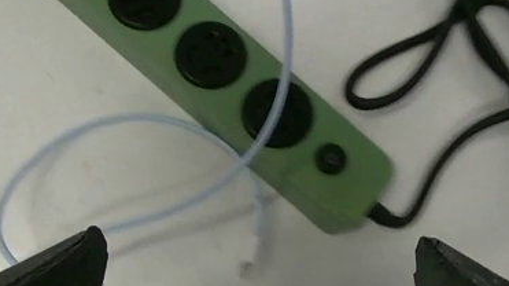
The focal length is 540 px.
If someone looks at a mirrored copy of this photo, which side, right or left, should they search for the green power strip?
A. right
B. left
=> A
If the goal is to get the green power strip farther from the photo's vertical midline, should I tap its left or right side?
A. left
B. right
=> B
